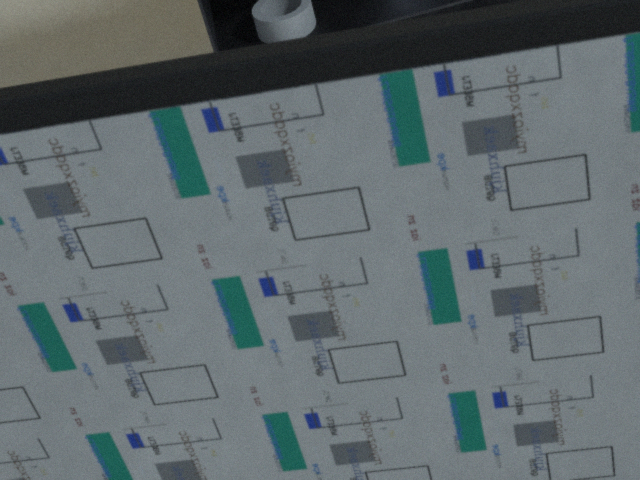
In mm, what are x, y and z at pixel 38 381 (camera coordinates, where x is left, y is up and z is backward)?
(85, -43, -363)

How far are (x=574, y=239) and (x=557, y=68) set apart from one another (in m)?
0.054

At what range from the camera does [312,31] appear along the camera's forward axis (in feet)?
7.137

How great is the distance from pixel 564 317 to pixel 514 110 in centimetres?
7.3

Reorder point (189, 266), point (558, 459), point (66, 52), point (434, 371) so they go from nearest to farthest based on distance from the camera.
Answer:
point (189, 266)
point (434, 371)
point (558, 459)
point (66, 52)

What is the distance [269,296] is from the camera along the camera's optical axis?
0.336 meters

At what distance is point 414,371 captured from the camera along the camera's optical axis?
35.4cm

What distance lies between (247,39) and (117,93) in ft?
6.366

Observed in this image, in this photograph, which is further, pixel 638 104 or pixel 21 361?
pixel 21 361

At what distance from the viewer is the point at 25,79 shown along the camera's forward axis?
2765 millimetres

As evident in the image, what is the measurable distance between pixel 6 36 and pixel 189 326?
275.2cm

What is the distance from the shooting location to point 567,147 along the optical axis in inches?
11.74

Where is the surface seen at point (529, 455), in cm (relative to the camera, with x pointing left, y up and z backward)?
(-6.6, -6.7, -37.7)

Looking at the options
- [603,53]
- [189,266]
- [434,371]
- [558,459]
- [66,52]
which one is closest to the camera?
[603,53]

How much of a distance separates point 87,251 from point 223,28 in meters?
1.970

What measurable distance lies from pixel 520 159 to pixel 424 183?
25 millimetres

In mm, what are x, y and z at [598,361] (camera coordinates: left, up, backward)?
(-80, -35, -348)

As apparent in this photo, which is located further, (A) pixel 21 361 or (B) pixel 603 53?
(A) pixel 21 361

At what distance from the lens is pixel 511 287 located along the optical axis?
33.0 cm

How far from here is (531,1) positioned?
0.916ft

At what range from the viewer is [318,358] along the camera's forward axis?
1.153 ft

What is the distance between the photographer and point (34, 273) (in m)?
0.333
